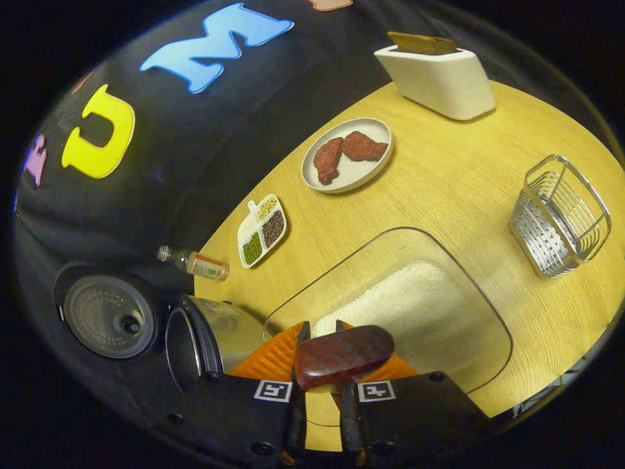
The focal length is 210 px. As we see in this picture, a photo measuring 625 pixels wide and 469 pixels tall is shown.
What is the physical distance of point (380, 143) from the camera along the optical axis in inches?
12.82

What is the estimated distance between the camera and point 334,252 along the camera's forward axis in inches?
12.84

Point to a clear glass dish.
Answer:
[465,286]

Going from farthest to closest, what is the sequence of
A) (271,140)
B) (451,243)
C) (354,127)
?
(271,140) → (354,127) → (451,243)

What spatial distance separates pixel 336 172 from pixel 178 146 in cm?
45.2

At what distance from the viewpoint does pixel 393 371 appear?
7.1cm

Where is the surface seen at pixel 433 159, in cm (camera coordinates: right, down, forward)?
(18.7, -13.5, 26.6)

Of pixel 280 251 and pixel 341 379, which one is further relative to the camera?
pixel 280 251

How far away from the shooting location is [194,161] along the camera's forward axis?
0.50 metres

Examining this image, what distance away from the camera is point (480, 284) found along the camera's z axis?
16.8cm

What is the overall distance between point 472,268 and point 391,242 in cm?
11.6

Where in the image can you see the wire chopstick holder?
(559, 215)

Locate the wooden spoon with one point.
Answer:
(342, 357)

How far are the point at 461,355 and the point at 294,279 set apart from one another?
0.965ft

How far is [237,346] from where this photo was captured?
217 millimetres

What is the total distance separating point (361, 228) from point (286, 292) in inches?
7.22

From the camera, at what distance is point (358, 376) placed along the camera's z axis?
0.07m

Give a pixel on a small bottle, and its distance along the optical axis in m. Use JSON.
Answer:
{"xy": [196, 263], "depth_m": 0.442}

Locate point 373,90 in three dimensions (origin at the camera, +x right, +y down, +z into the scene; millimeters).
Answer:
(174, -493, 466)

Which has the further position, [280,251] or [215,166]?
[215,166]

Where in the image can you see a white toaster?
[435, 77]

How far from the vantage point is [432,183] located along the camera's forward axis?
0.26 m
